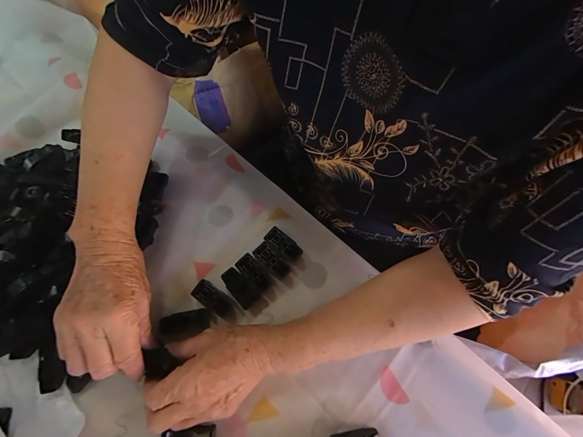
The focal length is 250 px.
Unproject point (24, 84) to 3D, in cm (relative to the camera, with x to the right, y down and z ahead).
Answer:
(-40.6, -20.4, 38.7)

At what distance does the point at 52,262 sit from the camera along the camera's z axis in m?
0.29

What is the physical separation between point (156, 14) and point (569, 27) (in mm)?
294

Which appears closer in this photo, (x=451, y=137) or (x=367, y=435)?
(x=451, y=137)

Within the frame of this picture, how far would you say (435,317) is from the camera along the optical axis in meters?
0.23

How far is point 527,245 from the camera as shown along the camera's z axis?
0.19 m

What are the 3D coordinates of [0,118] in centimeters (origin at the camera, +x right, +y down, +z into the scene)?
(-42.5, -14.7, 37.2)

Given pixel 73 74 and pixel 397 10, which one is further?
pixel 73 74

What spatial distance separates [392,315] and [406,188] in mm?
130

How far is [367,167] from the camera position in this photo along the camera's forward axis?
291 millimetres

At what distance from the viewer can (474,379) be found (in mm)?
279

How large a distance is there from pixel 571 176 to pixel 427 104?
0.10 m

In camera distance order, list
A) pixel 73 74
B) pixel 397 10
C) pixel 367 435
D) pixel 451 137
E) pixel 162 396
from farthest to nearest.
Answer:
1. pixel 73 74
2. pixel 367 435
3. pixel 162 396
4. pixel 451 137
5. pixel 397 10

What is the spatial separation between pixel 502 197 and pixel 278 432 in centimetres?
31.1

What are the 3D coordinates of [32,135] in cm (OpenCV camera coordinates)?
(-37.9, -12.1, 37.2)

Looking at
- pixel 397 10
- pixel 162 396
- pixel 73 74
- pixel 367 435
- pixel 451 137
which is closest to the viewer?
pixel 397 10

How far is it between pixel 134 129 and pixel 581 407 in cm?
118.8

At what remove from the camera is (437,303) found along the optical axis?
0.23 metres

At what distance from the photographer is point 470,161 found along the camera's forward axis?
0.680ft

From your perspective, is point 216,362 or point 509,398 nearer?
point 216,362

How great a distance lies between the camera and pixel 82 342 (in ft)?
0.72

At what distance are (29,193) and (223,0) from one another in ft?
1.03

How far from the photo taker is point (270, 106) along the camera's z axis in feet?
1.58
